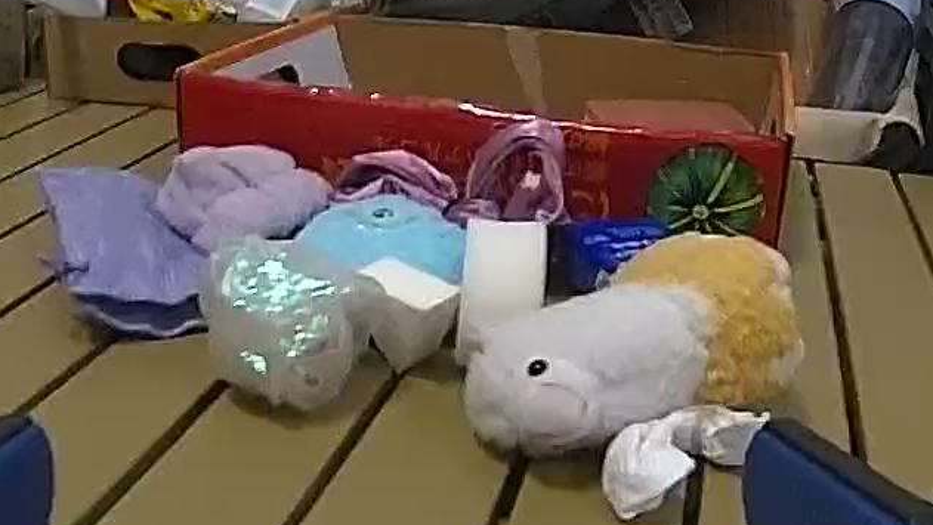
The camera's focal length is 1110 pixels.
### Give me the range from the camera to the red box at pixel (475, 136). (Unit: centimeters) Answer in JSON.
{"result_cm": 53.7}

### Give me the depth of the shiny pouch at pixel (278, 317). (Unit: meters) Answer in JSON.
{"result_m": 0.382}

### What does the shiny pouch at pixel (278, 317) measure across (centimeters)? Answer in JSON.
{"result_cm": 5.2}

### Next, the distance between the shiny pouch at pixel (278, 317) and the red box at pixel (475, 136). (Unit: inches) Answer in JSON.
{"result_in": 7.3}

